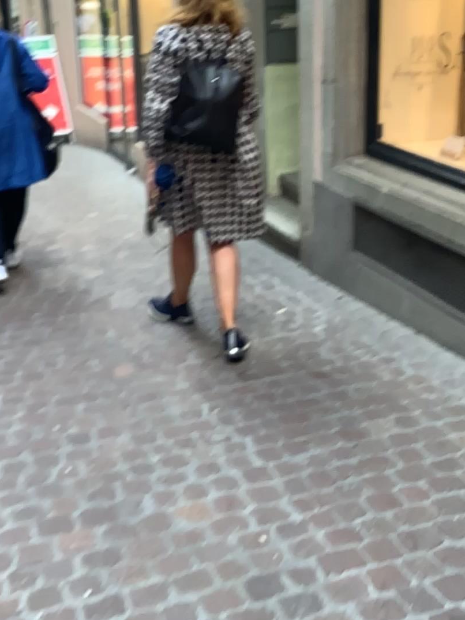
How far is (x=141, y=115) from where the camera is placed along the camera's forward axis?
11.8ft

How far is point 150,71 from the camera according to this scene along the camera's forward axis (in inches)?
140

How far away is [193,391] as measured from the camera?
352 cm

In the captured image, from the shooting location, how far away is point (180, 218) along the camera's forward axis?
3767mm

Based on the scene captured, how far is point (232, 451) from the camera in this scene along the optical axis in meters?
3.01

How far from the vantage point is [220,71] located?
3.48 metres

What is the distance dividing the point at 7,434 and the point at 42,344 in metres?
0.91

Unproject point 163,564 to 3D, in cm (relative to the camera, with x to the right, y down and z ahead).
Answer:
(-17, 65, 244)

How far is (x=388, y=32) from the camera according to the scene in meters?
4.46

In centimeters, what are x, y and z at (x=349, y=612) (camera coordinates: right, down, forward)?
(27, 70, 220)

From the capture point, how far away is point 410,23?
4.41 metres

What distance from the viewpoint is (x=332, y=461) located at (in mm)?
2904

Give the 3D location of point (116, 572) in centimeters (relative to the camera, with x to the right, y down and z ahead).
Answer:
(-29, 66, 242)

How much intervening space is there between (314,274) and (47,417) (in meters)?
1.86

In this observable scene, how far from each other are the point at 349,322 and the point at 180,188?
1009 mm

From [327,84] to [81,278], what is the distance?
1.69 m
